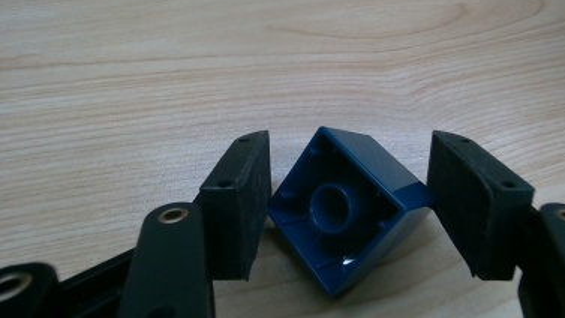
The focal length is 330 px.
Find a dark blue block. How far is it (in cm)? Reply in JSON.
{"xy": [349, 198], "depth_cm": 7.9}
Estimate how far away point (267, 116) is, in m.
0.127
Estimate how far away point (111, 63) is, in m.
0.136
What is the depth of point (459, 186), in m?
0.078
